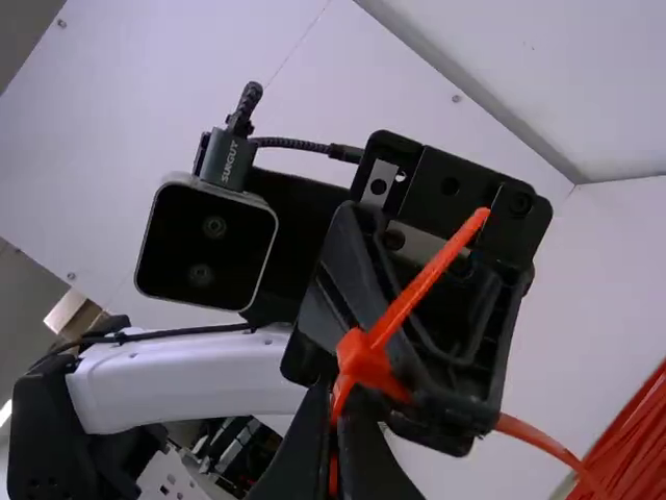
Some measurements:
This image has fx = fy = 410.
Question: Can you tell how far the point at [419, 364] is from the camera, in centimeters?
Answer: 8.0 centimeters

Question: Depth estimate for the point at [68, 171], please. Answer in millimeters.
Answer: 771 millimeters

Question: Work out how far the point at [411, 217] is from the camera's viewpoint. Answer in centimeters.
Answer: 14.5 centimeters

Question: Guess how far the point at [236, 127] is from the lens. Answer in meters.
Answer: 0.142 meters

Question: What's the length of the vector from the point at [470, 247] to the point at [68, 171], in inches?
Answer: 33.7 inches

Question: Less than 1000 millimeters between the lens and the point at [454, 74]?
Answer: Yes

